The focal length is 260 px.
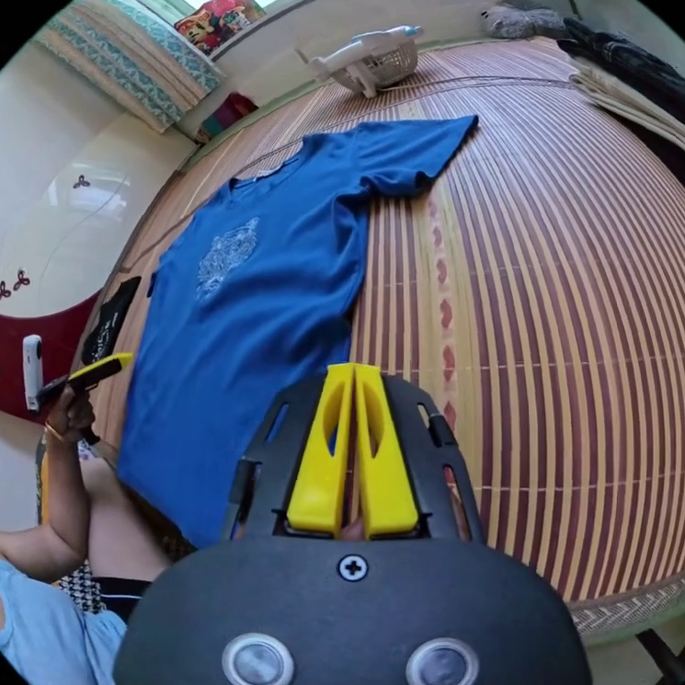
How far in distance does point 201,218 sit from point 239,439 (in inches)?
29.20

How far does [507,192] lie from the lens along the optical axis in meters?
0.260

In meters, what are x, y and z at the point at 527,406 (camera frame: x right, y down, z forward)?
(0.154, 0.050, 0.177)

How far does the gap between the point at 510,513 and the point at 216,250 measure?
27.57 inches

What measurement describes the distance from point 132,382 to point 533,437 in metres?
0.841

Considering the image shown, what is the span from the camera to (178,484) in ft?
1.214

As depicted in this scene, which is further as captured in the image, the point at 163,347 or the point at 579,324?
the point at 163,347

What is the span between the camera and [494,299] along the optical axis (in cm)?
22.5

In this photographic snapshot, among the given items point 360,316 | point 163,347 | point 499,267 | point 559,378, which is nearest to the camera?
point 559,378

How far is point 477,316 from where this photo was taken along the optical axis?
22.9cm

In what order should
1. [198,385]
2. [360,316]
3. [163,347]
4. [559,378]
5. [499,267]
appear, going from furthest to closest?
[163,347] > [198,385] > [360,316] > [499,267] > [559,378]

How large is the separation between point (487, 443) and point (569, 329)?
128 millimetres

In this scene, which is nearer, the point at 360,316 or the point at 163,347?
the point at 360,316

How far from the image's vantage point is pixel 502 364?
0.201 meters

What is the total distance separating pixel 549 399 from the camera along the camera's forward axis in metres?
0.168

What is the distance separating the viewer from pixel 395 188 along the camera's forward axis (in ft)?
1.078

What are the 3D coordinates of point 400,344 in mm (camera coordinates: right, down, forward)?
(60, 1, 262)

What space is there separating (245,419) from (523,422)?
12.84 inches

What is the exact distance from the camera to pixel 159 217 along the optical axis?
136.2 cm

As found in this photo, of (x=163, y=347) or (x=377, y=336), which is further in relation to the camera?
(x=163, y=347)

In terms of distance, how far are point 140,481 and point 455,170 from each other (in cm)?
88.4

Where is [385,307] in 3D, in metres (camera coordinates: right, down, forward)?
(0.048, -0.040, 0.287)

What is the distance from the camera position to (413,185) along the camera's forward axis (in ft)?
1.028
